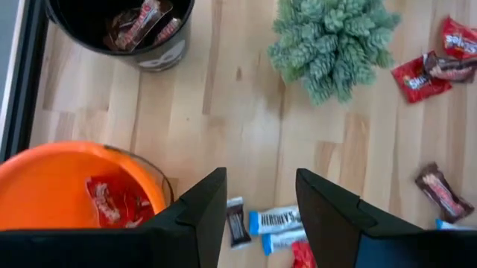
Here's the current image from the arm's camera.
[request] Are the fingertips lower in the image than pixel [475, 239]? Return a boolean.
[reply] false
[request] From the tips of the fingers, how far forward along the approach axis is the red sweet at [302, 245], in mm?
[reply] ~174 millimetres
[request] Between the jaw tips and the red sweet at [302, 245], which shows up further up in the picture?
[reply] the jaw tips
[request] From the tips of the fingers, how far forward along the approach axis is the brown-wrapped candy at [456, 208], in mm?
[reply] ~208 millimetres
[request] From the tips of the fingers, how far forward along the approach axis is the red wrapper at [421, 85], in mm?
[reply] ~289 millimetres
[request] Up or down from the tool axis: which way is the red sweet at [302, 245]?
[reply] down
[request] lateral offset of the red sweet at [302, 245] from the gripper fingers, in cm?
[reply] right: 7.7 centimetres
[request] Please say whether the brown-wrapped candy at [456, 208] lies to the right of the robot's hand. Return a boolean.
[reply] true
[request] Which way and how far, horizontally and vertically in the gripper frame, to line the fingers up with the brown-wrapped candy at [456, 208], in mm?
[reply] right: 316 millimetres, down: 170 millimetres
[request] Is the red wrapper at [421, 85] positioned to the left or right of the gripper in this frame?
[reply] right
